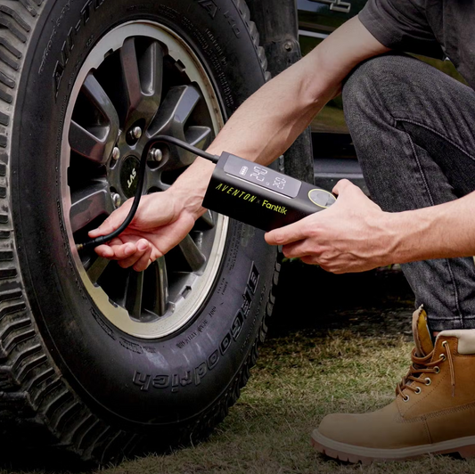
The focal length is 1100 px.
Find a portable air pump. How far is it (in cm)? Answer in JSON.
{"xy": [242, 194], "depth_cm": 138.2}
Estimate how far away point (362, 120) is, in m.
1.553
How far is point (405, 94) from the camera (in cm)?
152.1
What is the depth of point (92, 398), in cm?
141.0
